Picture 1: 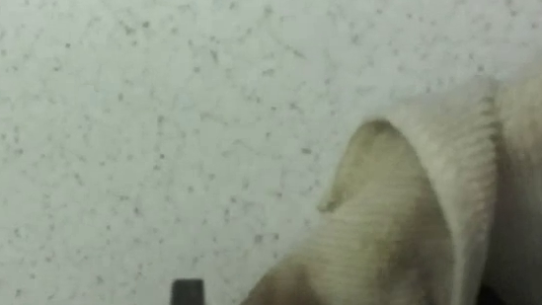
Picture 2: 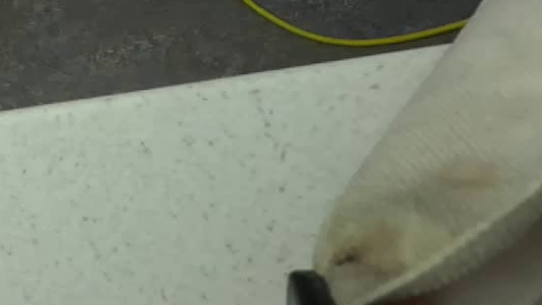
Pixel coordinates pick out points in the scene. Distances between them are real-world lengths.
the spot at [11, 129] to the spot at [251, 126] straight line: 9.9 centimeters
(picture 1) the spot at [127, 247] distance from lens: 21.6 centimeters
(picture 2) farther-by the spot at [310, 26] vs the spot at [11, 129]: 90.3 centimeters
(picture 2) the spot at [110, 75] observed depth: 122.8 centimeters
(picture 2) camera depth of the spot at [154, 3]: 121.6 centimeters
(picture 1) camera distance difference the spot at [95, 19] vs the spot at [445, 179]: 6.1 centimeters
